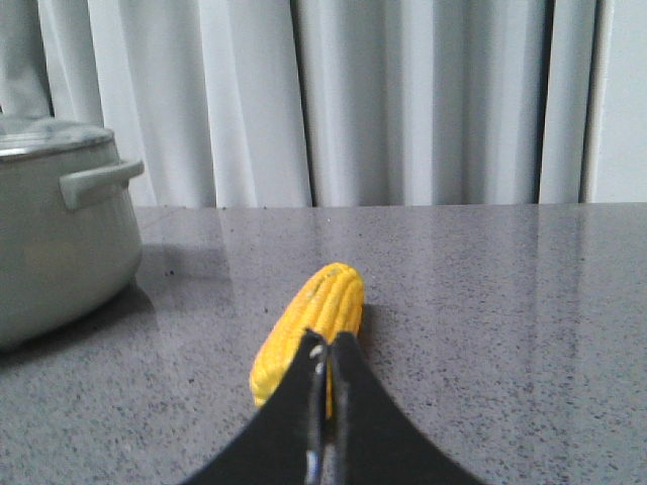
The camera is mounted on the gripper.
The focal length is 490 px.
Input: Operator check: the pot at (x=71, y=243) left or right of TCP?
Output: left
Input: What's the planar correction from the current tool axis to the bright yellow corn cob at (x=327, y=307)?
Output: right by 0.1 cm, then down by 7.5 cm
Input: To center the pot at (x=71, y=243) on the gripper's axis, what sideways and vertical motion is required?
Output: left by 18.7 cm, then down by 6.6 cm
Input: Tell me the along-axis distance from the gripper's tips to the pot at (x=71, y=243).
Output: around 24.7 cm
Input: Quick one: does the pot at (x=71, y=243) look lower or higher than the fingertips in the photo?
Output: higher
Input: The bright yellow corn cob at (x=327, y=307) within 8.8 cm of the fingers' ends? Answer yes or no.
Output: no
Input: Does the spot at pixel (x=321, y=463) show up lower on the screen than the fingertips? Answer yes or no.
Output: yes
